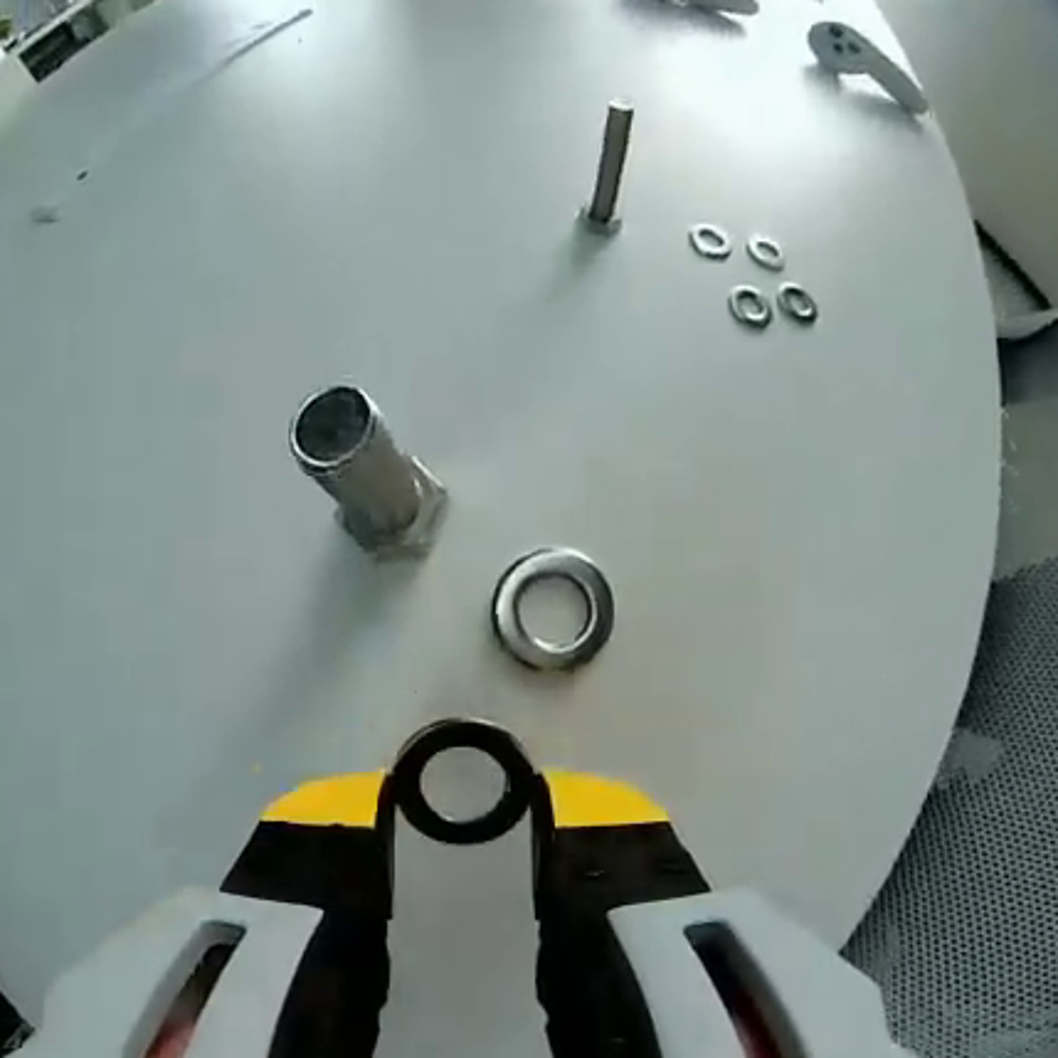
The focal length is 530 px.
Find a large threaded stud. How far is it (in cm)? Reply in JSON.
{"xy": [363, 467], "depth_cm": 10.0}
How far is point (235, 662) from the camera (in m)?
0.153
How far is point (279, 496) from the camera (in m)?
0.162
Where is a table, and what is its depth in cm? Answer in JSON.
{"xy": [122, 437], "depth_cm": 17.4}
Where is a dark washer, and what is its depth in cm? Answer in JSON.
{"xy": [462, 783], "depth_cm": 14.1}
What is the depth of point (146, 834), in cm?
14.3
